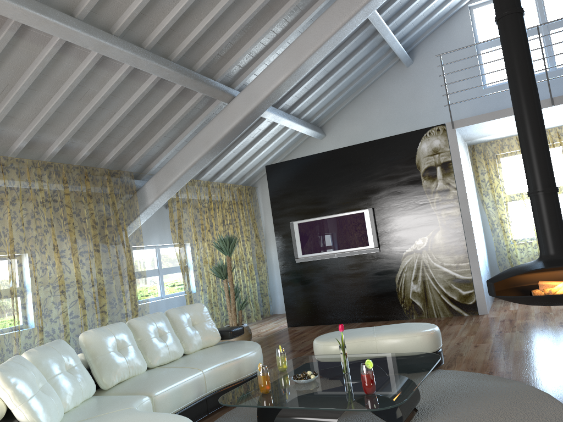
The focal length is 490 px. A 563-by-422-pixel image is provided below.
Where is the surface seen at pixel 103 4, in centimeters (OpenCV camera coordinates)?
(-159, -184, 434)

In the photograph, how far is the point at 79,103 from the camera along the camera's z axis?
17.2 feet

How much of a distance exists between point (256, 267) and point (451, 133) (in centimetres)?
1088

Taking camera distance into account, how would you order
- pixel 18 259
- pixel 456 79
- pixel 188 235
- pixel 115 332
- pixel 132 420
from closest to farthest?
1. pixel 132 420
2. pixel 115 332
3. pixel 456 79
4. pixel 18 259
5. pixel 188 235

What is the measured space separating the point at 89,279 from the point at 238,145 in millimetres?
4825

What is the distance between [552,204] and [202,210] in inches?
455

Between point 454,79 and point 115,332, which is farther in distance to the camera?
point 454,79

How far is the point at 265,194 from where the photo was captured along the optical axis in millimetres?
9794

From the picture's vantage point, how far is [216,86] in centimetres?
601

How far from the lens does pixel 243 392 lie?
3.13 m

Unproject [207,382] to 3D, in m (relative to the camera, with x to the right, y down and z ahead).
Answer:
(-0.56, 1.30, 3.69)

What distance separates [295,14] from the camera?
597 cm

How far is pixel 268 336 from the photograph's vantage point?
7.08 m

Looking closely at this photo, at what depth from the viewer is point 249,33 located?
581 cm

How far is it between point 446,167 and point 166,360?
14.9 ft

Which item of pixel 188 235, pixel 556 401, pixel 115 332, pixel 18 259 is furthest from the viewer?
pixel 188 235

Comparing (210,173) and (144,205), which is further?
(210,173)

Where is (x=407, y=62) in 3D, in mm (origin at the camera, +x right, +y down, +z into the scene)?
(2156, -2543, 8368)

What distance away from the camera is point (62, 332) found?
31.1 ft

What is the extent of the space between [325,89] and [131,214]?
562 cm

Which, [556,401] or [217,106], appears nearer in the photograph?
[556,401]

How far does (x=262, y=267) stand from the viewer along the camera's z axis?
21.9 m

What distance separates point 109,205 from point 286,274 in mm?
5650
